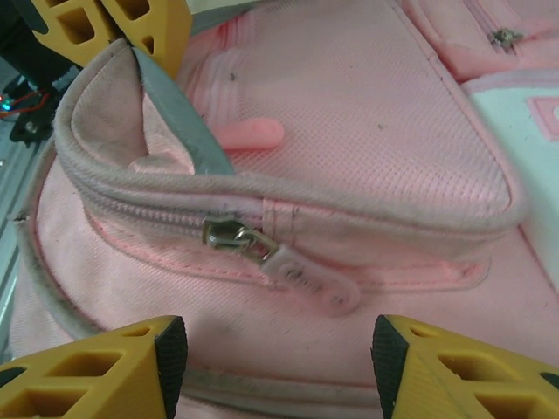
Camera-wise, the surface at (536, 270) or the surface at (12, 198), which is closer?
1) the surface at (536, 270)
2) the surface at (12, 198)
1
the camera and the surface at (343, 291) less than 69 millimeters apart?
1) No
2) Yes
1
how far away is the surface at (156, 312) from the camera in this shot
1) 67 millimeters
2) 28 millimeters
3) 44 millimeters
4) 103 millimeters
4
